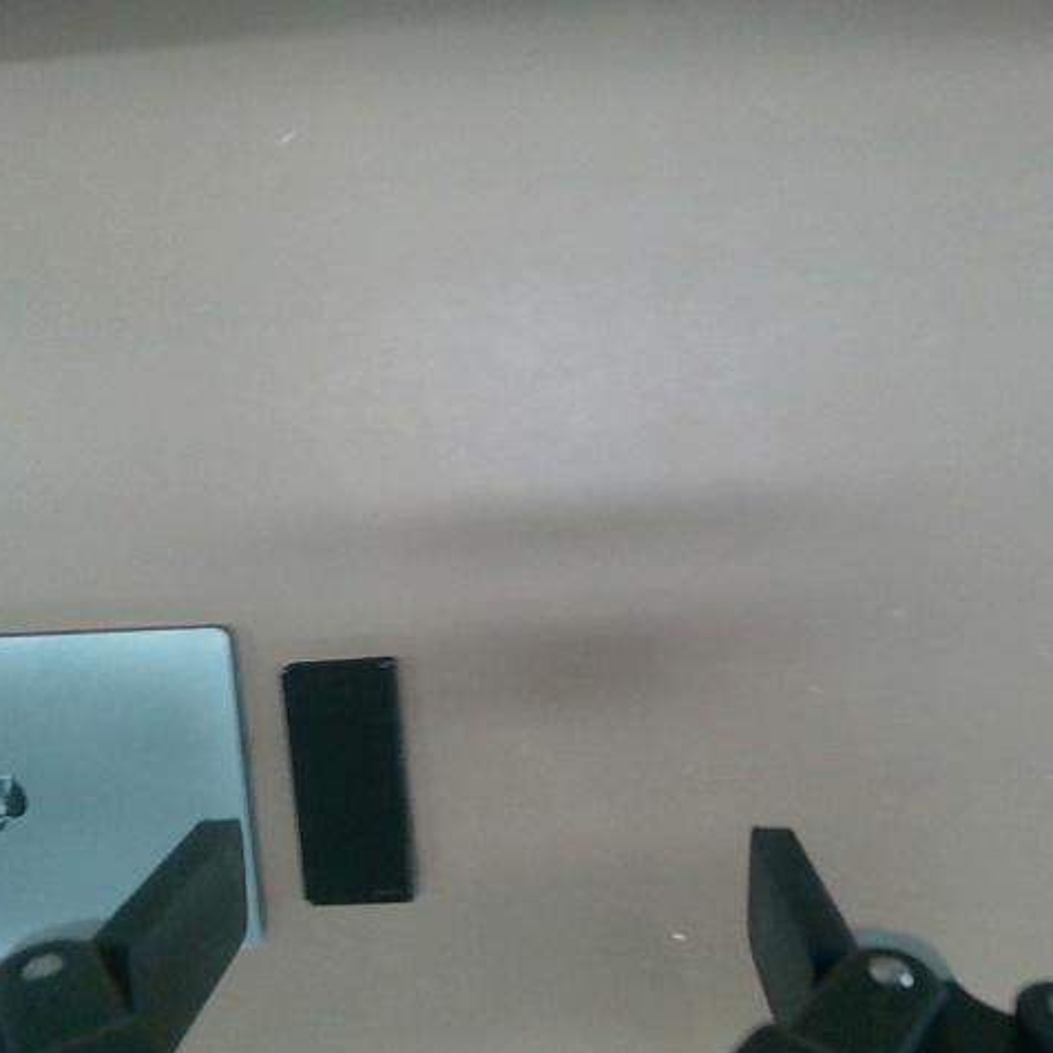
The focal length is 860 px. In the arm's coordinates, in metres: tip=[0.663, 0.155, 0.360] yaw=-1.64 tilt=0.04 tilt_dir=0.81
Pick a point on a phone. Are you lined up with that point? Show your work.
Phone: at (352, 779)
Going straight down, the gripper lands at: (557, 577)
Offset right in the image ≈ -0.130 m
Offset up in the image ≈ -0.126 m
Image right, in the arm's axes = (cos(yaw), sin(yaw)) = (cos(-1.64), sin(-1.64)) = (-0.069, -0.998)
Image up, in the arm's axes = (-sin(yaw), cos(yaw)) = (0.998, -0.069)
Move = offset right × image right + offset up × image up = -0.130 × (-0.069, -0.998) + (-0.126) × (0.998, -0.069) = (-0.117, 0.138) m
Goal = tip + move = (0.663, 0.155) + (-0.117, 0.138) = (0.546, 0.293) m
Length of the move = √((-0.117)² + 0.138²) = 0.181 m
Lined up (within 0.02 m)? 0.181 ≥ 0.02, so no
